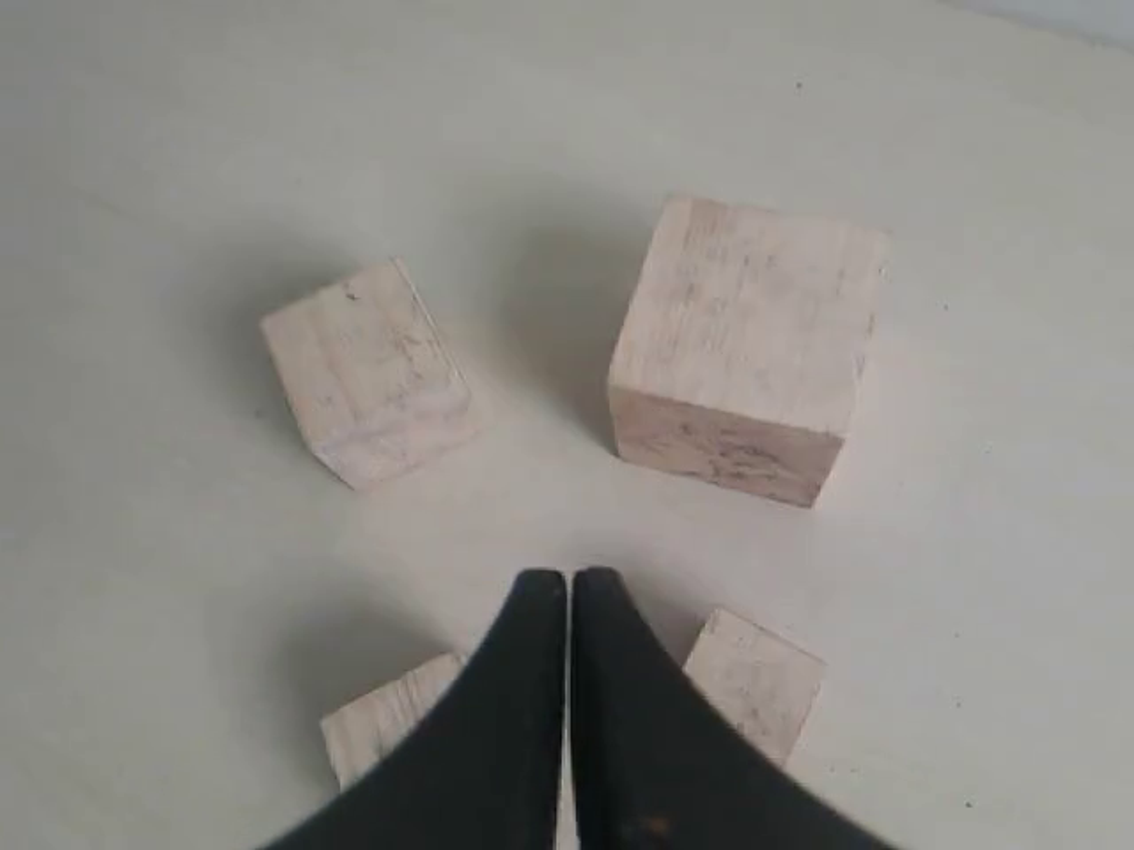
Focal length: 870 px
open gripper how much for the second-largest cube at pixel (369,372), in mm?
about 56 mm
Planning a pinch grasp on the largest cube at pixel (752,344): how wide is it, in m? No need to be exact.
about 0.08 m
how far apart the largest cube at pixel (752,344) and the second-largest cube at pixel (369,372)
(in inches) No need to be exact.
about 5 in
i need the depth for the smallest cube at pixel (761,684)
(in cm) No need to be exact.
about 27 cm
